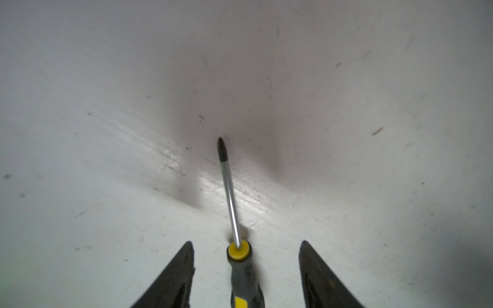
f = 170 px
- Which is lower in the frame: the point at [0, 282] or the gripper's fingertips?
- the point at [0, 282]
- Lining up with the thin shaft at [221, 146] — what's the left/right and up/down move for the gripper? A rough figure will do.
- left: 1 centimetre; up: 5 centimetres
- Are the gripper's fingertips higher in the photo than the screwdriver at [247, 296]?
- yes
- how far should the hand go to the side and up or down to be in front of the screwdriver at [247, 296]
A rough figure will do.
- right: 0 centimetres; down: 5 centimetres
